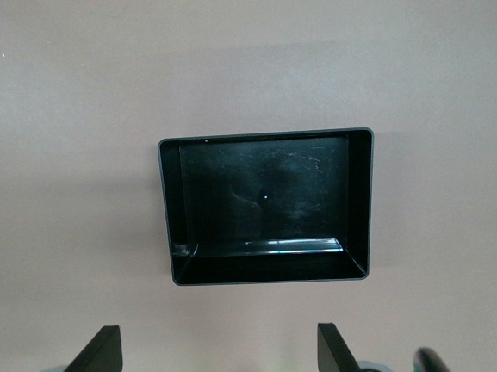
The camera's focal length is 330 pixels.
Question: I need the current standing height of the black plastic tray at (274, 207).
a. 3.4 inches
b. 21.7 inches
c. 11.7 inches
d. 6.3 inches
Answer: a

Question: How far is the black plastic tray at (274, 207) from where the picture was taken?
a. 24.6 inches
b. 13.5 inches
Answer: a

